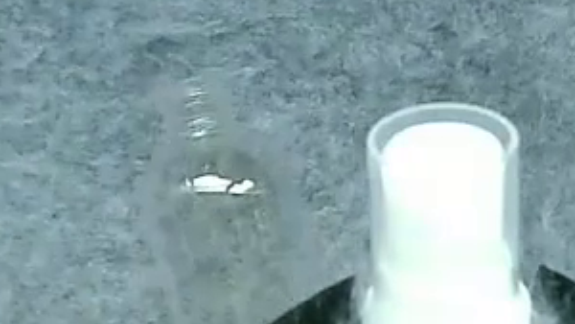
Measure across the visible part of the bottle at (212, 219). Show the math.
Actual size ~ 4.6 cm
Endpoints: (145, 240), (295, 194)
Apparent size = sqrt((295 - 145)**2 + (240 - 194)**2) = 157 px
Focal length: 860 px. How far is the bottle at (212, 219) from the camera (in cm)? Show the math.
Distance = focal length * actual size / apparent size = 860 * 4.6 / 157 = 25.2 cm
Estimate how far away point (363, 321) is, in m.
0.11
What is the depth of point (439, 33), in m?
0.24
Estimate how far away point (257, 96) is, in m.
0.24
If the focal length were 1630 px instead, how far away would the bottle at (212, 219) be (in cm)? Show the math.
Distance = focal length * actual size / apparent size = 1630 * 4.6 / 157 = 47.8 cm
